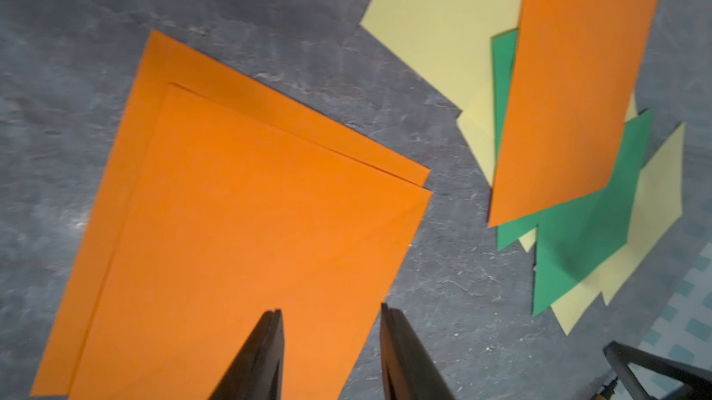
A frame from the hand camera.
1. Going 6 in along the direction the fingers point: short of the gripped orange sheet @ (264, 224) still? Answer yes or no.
no
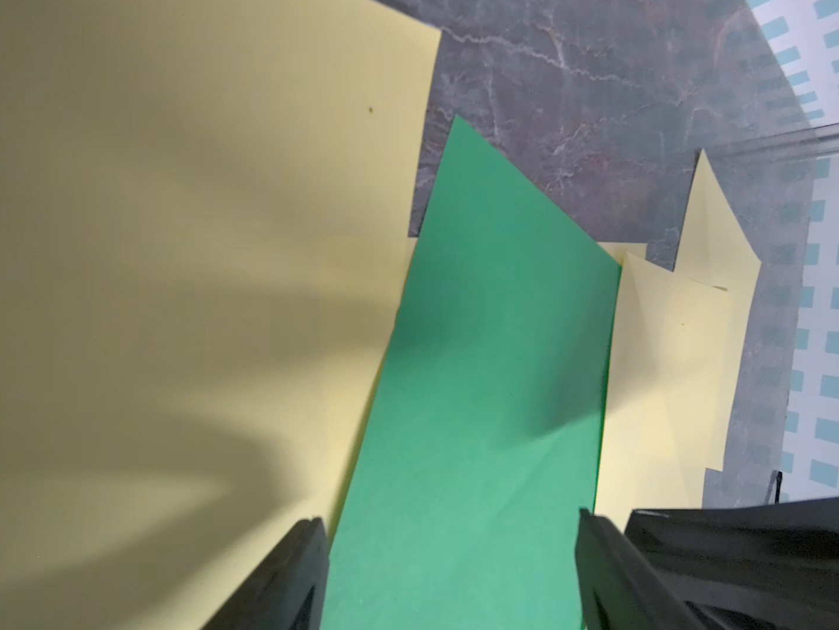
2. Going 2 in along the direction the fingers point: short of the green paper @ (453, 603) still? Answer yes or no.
no
